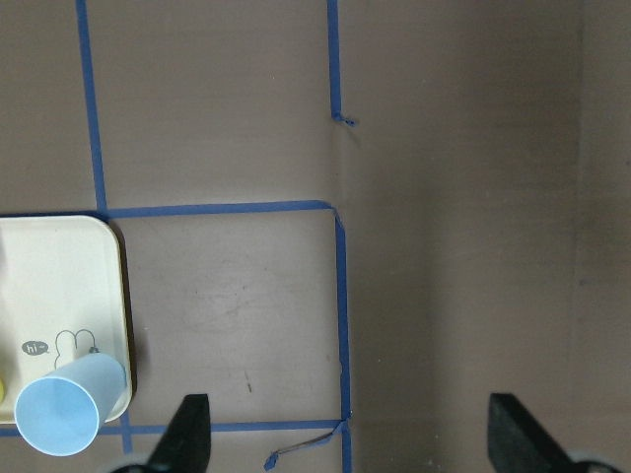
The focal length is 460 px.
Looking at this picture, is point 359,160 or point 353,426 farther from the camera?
point 353,426

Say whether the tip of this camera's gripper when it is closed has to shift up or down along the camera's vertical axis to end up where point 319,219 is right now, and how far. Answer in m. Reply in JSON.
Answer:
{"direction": "up", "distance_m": 0.077}

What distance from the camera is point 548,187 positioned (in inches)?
17.95

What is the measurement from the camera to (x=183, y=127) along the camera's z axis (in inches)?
17.80

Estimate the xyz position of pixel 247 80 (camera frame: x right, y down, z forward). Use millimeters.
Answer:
(-68, -154, 445)

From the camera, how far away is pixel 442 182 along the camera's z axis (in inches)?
17.97

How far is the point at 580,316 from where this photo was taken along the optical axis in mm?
475

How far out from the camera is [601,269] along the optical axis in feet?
1.53

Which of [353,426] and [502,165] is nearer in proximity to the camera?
[502,165]

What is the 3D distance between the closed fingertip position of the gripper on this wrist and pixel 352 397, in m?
0.35

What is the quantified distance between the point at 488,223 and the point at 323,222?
0.17 meters

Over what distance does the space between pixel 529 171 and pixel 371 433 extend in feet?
1.05

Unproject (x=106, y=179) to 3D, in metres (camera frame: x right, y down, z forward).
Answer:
(-0.212, -0.059, 0.460)

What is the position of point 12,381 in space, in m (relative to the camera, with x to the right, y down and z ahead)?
(-0.331, 0.156, 0.493)

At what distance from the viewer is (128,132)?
17.85 inches

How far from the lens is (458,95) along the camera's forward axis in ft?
1.46

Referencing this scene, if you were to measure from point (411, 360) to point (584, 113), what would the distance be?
0.30m

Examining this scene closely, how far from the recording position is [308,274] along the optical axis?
1.547 ft

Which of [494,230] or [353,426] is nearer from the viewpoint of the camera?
[494,230]

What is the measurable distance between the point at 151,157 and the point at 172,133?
0.104 ft

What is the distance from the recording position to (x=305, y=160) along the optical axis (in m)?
0.46

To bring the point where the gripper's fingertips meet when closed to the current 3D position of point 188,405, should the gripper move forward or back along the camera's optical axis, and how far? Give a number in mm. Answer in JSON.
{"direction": "back", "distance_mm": 26}

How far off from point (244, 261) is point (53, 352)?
0.752 ft

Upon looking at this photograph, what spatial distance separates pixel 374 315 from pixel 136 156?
29.1 cm

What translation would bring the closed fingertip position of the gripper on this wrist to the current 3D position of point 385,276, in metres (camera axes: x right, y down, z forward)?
(0.058, -0.018, 0.311)
